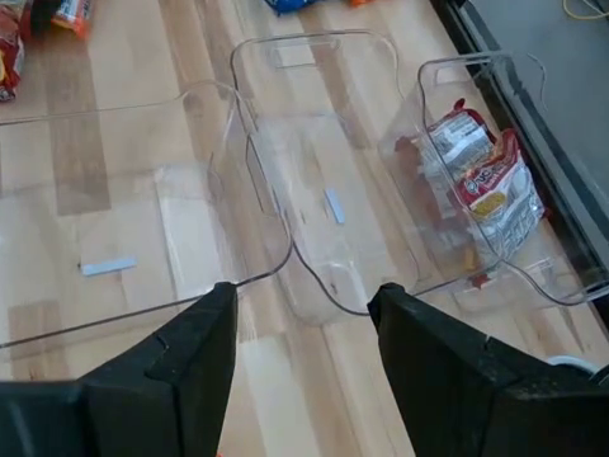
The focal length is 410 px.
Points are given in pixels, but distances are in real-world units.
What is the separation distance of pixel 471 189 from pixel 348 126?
6.27 inches

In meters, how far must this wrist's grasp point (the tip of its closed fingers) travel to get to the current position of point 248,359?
0.26

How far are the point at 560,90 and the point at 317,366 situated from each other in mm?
2363

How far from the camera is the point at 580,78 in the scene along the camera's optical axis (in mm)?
2267

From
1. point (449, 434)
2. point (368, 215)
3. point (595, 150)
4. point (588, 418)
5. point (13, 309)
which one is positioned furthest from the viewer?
point (595, 150)

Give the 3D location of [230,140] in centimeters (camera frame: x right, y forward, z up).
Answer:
(-8.0, 43.3, 9.5)

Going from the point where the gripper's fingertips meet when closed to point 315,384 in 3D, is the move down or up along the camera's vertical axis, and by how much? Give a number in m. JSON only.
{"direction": "down", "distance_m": 0.115}

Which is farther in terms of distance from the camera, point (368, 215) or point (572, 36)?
point (572, 36)

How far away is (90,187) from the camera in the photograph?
0.37m

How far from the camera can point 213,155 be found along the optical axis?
1.379 ft

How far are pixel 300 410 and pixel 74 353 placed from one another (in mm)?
190

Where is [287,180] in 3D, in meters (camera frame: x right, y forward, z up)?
(-0.019, 0.433, 0.050)

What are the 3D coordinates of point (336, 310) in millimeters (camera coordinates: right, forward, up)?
(30, 389, -78)

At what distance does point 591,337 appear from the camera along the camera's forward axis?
465 mm

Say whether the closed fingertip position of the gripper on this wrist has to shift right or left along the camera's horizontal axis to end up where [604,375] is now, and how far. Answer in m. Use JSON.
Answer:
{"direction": "right", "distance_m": 0.218}

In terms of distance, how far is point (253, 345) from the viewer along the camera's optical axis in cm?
35.2

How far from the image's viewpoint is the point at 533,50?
2.26 meters

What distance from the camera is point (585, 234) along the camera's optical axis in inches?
19.56

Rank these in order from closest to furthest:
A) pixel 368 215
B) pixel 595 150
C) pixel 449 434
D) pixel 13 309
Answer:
pixel 449 434, pixel 13 309, pixel 368 215, pixel 595 150

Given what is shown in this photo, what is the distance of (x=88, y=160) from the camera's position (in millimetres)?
379

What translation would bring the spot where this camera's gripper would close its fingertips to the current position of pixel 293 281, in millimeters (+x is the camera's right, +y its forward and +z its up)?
(-13, 279, -31)

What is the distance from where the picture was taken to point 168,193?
0.39 metres

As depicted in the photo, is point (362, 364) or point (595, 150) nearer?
point (362, 364)

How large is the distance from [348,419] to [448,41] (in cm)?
52.9

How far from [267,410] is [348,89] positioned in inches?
14.84

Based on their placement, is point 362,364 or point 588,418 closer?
point 588,418

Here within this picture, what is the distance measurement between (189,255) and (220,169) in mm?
99
